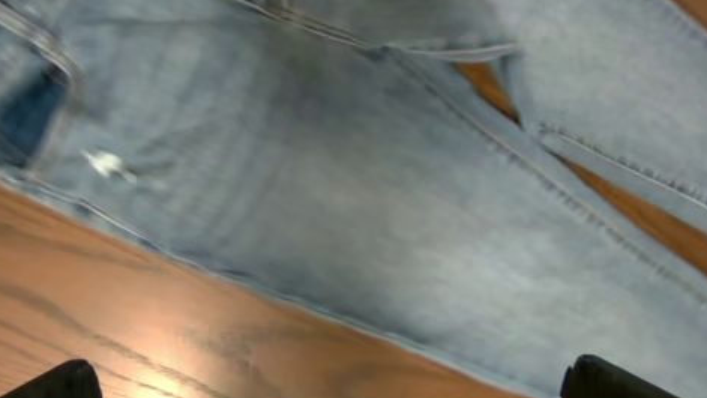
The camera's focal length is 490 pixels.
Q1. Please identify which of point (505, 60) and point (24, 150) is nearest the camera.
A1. point (24, 150)

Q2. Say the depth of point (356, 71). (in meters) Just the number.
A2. 0.405

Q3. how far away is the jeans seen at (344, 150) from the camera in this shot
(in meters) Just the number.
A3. 0.401

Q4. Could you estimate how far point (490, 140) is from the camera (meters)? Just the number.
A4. 0.429

